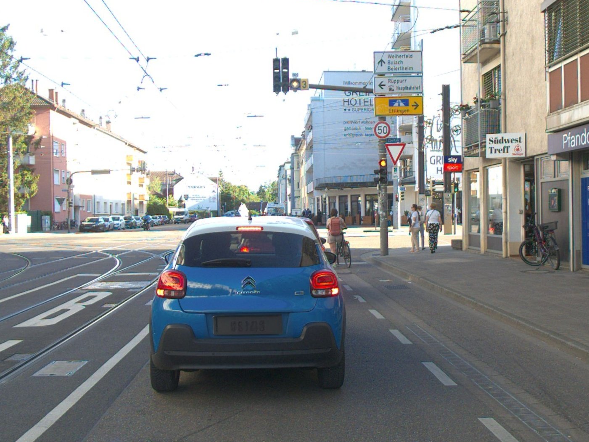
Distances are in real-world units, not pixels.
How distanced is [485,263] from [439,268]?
1.58 metres

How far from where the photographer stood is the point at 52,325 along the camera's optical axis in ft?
31.5

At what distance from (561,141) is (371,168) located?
197 feet

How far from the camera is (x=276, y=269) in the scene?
5672 mm

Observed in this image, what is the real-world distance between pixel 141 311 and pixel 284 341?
19.3 feet

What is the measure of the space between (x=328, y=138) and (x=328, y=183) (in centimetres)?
458

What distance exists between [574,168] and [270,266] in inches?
433

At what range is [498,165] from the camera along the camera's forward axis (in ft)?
65.0

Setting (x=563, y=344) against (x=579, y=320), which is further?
(x=579, y=320)

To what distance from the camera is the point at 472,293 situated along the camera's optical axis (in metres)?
11.7

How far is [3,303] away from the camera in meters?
12.2

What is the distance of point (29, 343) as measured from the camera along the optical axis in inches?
325

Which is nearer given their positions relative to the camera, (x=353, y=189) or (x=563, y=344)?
(x=563, y=344)

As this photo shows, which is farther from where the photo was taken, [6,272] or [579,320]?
[6,272]

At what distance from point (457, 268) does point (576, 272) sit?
9.78 ft

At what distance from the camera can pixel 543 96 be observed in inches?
639

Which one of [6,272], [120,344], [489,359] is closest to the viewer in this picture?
[489,359]

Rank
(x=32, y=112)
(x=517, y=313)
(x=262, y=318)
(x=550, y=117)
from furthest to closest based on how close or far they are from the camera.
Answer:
(x=32, y=112), (x=550, y=117), (x=517, y=313), (x=262, y=318)

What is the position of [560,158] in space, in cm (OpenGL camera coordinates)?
(579, 130, -1455)

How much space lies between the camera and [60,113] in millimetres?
72654

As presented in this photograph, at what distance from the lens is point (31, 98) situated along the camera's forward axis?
2445 inches

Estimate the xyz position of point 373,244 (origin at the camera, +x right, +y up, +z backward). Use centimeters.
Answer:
(355, -103, -3034)

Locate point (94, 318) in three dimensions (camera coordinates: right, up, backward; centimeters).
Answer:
(-295, -137, -1018)
